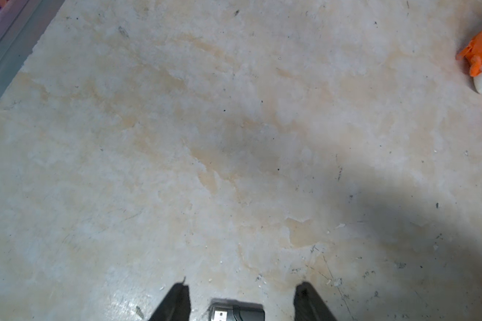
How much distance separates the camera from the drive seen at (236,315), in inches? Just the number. 9.3
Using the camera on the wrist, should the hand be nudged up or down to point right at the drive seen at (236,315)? down
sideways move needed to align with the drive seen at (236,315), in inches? 0.4 left
